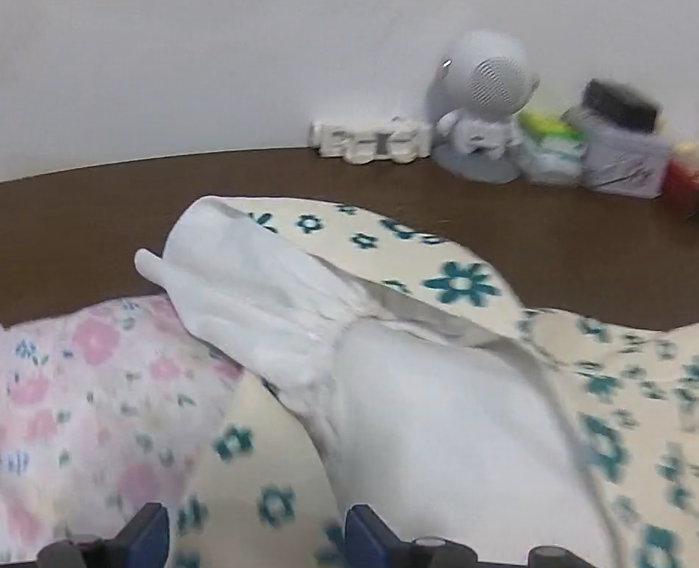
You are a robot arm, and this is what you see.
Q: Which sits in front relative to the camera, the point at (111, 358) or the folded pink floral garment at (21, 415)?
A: The folded pink floral garment at (21, 415).
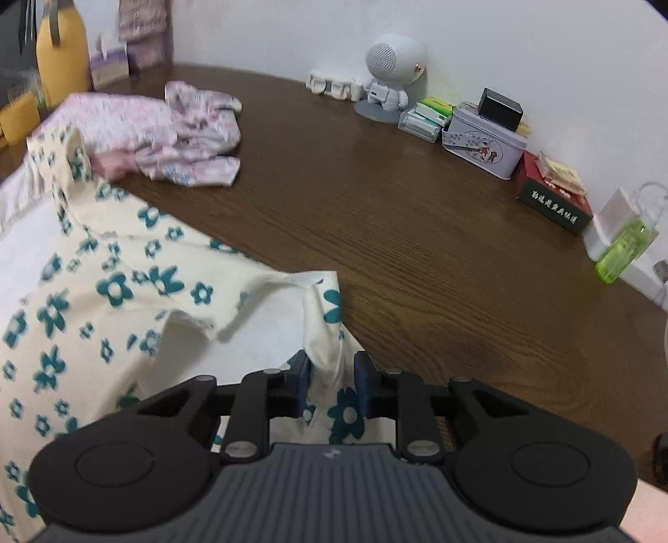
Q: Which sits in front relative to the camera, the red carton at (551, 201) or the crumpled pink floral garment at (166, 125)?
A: The crumpled pink floral garment.
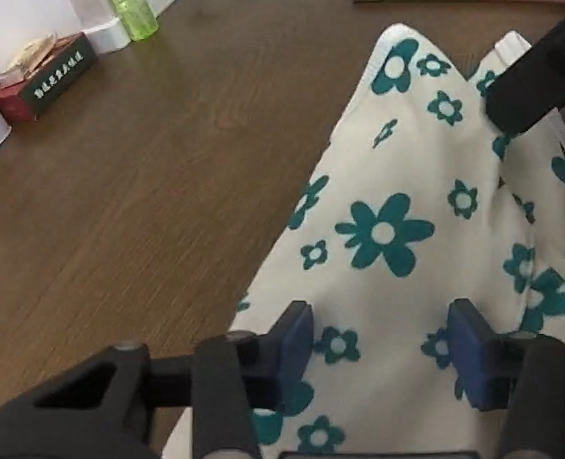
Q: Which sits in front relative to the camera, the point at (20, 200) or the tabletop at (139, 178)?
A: The tabletop at (139, 178).
